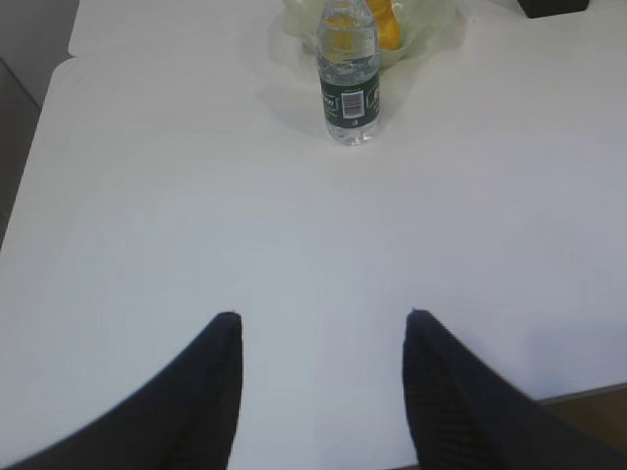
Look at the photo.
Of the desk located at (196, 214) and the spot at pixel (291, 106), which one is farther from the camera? The spot at pixel (291, 106).
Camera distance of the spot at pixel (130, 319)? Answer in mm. 430 millimetres.
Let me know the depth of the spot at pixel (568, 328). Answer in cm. 37.5 centimetres.
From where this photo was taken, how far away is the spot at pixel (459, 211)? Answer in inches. 17.8 inches.
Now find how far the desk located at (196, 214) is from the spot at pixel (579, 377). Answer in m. 0.363 metres.
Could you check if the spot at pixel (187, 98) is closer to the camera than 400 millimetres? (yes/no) No.
